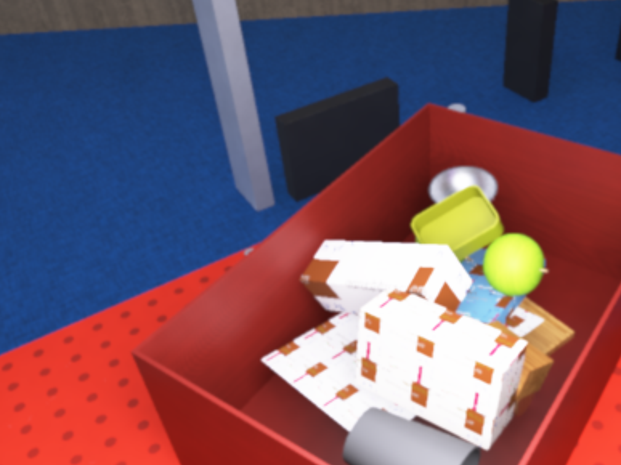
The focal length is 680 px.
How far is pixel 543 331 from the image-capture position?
0.948 meters

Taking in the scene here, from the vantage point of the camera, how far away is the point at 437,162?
111.9 centimetres

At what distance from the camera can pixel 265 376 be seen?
3.091 feet

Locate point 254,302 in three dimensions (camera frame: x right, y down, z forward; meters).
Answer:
(-0.067, 0.088, 0.865)

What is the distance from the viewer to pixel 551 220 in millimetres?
1031

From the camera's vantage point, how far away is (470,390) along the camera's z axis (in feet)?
2.178

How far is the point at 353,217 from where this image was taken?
0.989 metres

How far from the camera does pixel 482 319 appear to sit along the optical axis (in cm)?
81.7

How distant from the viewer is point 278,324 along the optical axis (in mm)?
925

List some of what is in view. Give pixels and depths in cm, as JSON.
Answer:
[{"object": "box", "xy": [381, 270], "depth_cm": 82.1}, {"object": "tray", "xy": [459, 223], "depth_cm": 87.9}, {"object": "cup", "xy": [413, 464], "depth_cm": 61.5}]

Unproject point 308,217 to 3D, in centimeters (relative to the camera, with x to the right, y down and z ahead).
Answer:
(0.1, -2.0, 89.9)
